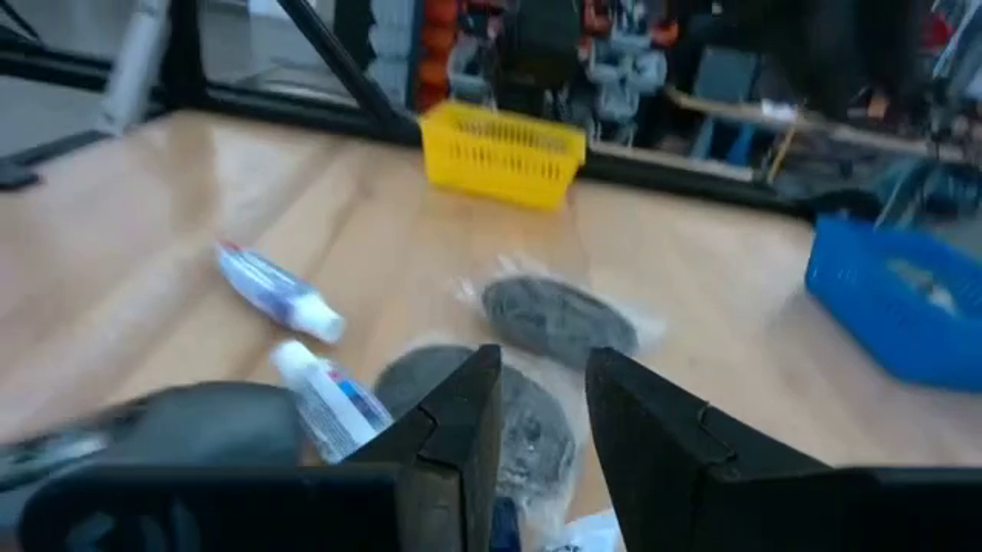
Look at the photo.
Which way, left or right, should you tell someone standing in front of the camera and facing it to turn so the blue bin @ <922, 339> is straight ahead?
=> Left.
If you counted objects on each side of the photo's vertical midline, which side's count, right or left, would include the blue bin @ <922, 339>?
=> Right.
